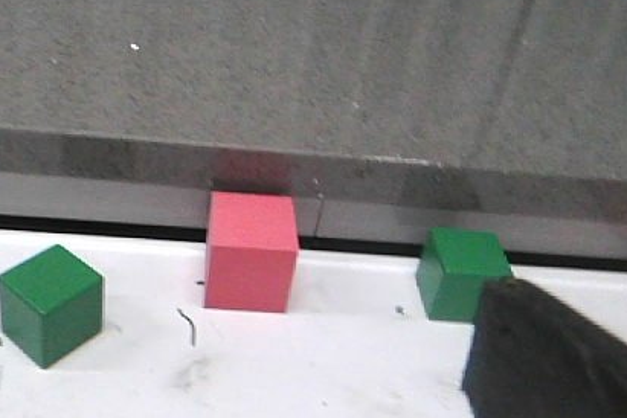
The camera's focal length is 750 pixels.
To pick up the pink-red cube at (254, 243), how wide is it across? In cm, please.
5.9 cm.
